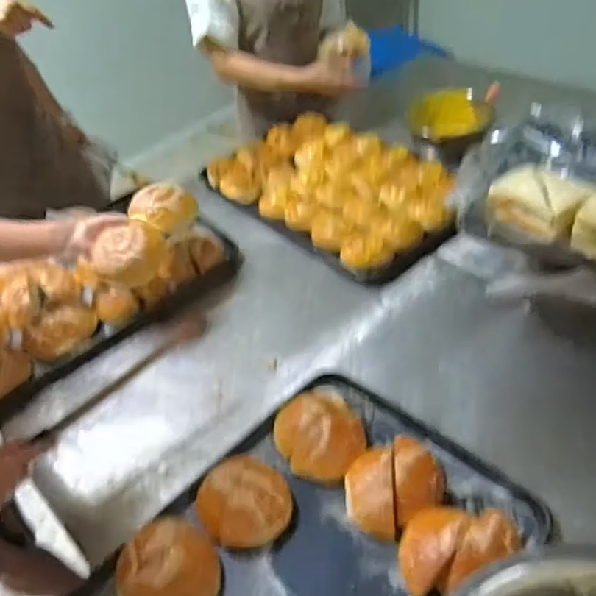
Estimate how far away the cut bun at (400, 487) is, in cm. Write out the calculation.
Opposite edges: (349, 520), (433, 454)
Real size ~ 14.3 cm
Size in the image = sqrt((433 - 349)**2 + (520 - 454)**2) = 107 px
Focal length ~ 570 px
Depth = focal length * real size / size in the image = 570 * 14.3 / 107 = 76.2 cm
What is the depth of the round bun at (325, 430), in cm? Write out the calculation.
Opposite edges: (320, 389), (320, 482)
Real size ~ 13.6 cm
Size in the image = 482 - 389 = 93 px
Depth = focal length * real size / size in the image = 570 * 13.6 / 93 = 83.4 cm
